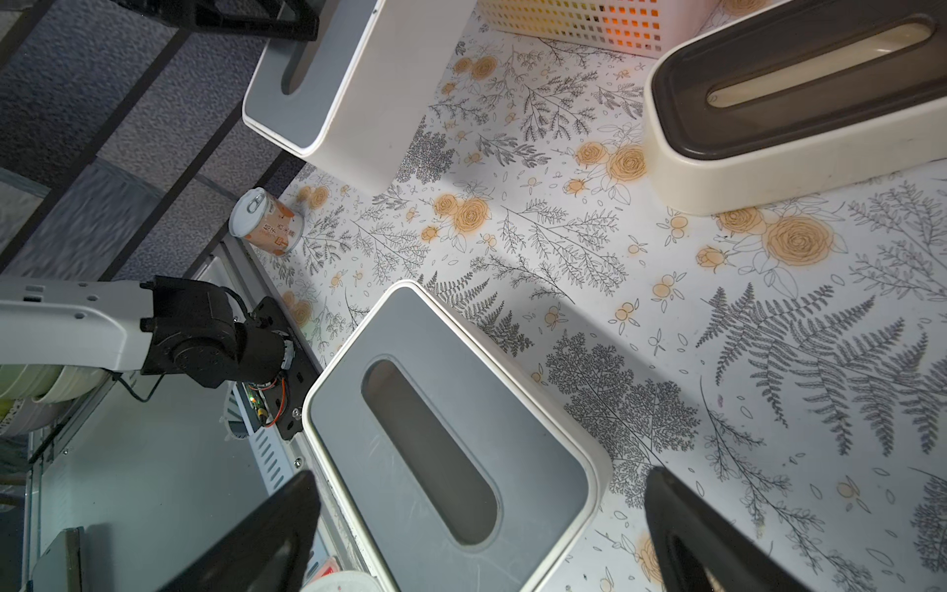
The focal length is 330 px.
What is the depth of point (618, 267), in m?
0.299
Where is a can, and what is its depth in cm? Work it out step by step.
Pixel: (264, 223)
Edge pixels: (253, 243), (280, 202)
Apparent size = √((280 − 253)² + (243 − 202)²) = 49 px
Physical size ≈ 6.7 cm
Distance = focal length × physical size / apparent size = 330 × 6.7 / 49 = 45.1 cm
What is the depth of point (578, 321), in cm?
29.8
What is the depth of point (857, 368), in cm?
21.7
